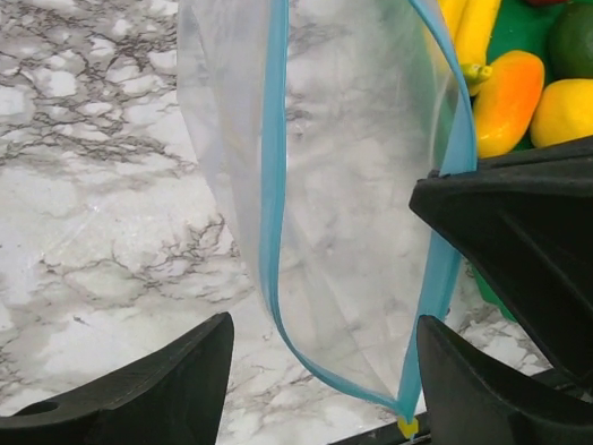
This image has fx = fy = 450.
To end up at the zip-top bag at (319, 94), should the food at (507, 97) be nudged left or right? Left
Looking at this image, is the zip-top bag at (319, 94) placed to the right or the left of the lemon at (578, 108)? Left
